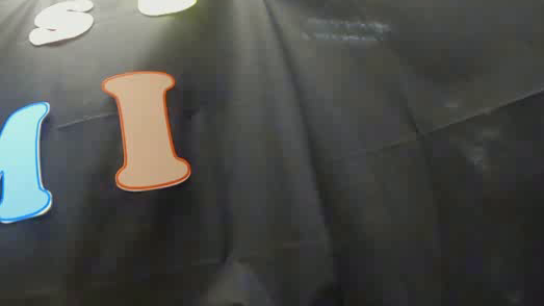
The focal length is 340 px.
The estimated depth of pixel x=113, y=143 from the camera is 0.655 m.
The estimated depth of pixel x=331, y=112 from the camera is 0.655 m.
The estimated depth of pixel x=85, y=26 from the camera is 0.794 m.
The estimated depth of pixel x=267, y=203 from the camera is 0.649 m.
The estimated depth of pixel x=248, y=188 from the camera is 0.664 m.
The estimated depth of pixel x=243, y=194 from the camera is 0.664 m.
